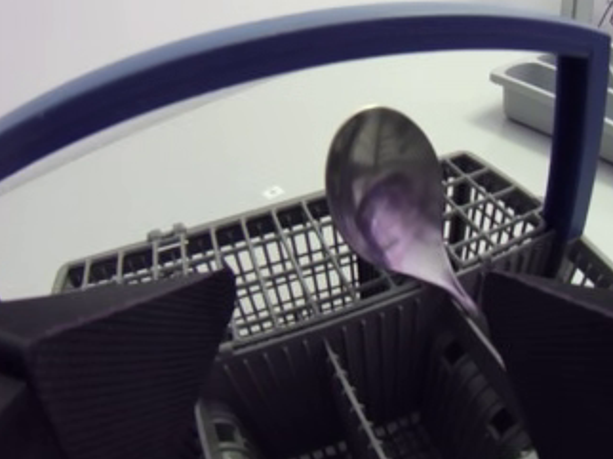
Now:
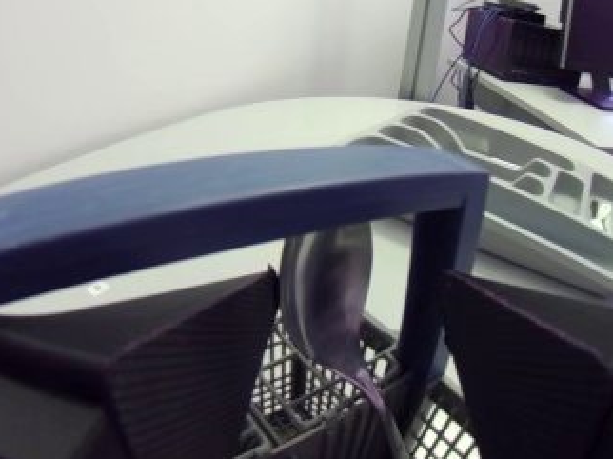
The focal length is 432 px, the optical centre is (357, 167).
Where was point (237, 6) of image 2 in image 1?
out of view
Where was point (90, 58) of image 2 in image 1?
out of view
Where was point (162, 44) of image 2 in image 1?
out of view
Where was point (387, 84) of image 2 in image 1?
hidden
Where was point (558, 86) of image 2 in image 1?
out of view
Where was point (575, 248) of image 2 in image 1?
out of view
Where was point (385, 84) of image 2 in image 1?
hidden
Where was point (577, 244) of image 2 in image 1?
out of view
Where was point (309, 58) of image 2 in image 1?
out of view
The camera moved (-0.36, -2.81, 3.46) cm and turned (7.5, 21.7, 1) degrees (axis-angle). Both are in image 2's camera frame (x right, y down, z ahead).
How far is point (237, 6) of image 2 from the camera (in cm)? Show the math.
In image 1: out of view, so can't triangulate
Depth by eye ≈ 72.4 cm
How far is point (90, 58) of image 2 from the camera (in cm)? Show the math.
In image 1: out of view, so can't triangulate
Depth by eye ≈ 51.1 cm
